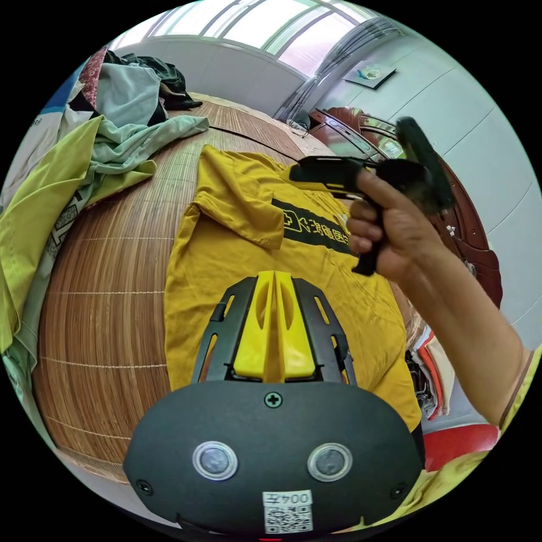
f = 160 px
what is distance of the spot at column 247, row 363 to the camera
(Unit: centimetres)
It's 6.3 cm away.
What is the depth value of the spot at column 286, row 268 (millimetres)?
Approximately 219 mm.
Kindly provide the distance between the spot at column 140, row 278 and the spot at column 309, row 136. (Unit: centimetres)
145.4 cm or so.
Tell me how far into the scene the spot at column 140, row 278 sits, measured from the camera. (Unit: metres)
Close to 0.120 m.
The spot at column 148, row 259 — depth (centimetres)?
Roughly 13.2 cm from the viewpoint.
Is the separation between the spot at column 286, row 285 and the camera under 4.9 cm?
no
